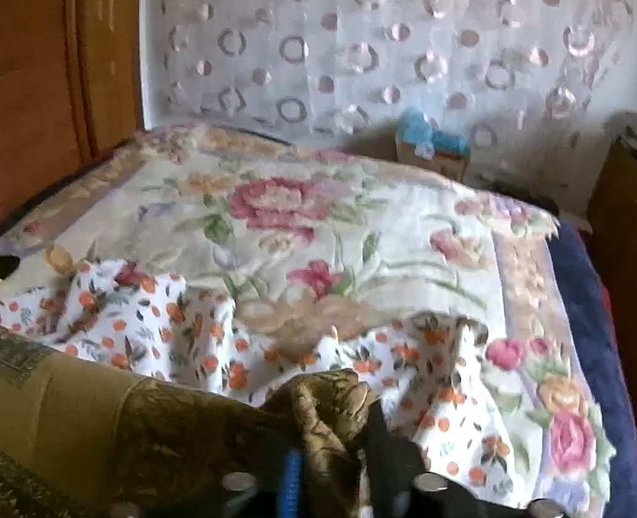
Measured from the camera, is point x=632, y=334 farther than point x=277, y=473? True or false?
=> True.
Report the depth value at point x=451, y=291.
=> The depth is 762mm.
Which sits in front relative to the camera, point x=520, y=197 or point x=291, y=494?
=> Point x=291, y=494 is nearer.
